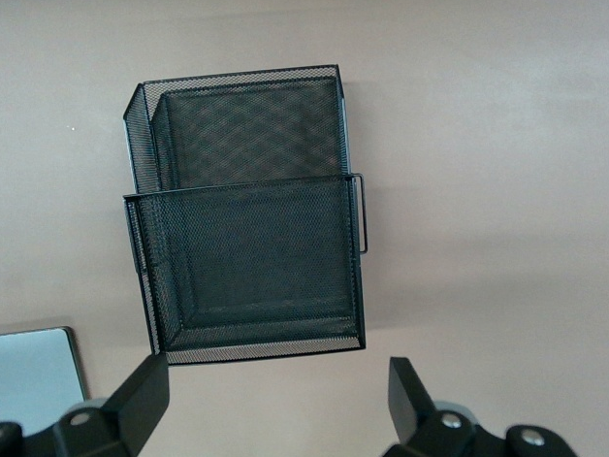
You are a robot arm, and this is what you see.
The shut silver laptop at (33, 373) lies at roughly 23.3 inches from the camera.
Along the camera's viewing axis, the spot at pixel (231, 179) is 21.5 inches out.
The 3D distance between the shut silver laptop at (33, 373) and the spot at pixel (231, 179) comes to 17.5 inches.
From the viewpoint of this photo, the spot at pixel (275, 257) is 21.8 inches away.
From the spot at pixel (275, 257) to the spot at pixel (332, 71) it is 10.8 inches.
The distance from the spot at pixel (178, 41) to the spot at pixel (160, 56) is 1.3 inches.
The vector from the spot at pixel (510, 351) to the spot at pixel (195, 54) has a length of 25.6 inches.
The spot at pixel (160, 56) sits 20.5 inches from the camera.
